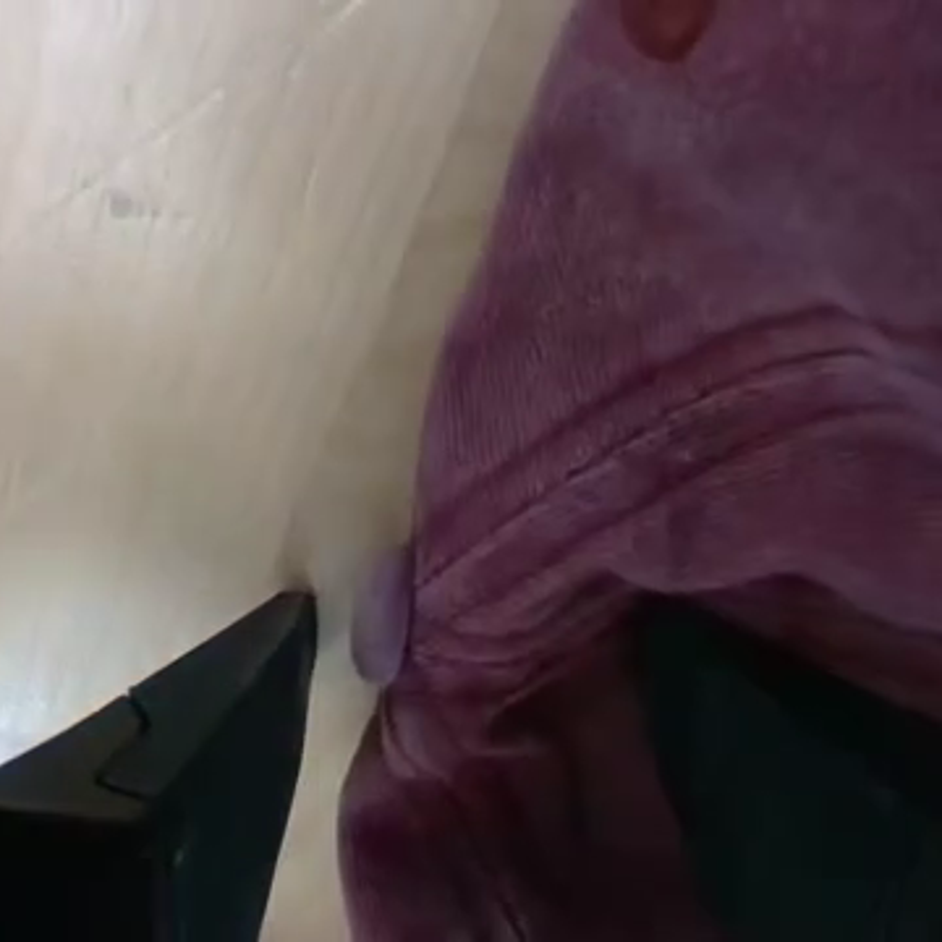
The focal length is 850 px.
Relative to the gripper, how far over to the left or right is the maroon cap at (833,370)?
Right by 3.1 centimetres.
